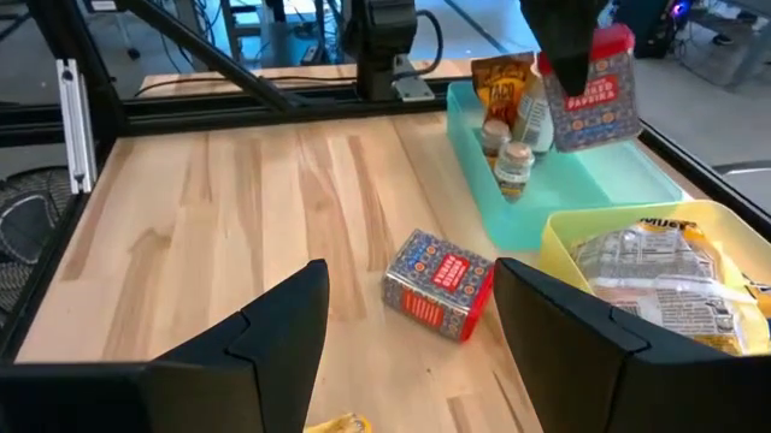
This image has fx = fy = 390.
If the frame stays fixed, which way must the picture move to put the red cap seen at <614, 37> in the centre, right or left? Answer in JSON.
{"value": "left"}
Want the yellow tray seen at <574, 226> farther from the image centre? Push it from which side, left or right? Answer in JSON.
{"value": "left"}
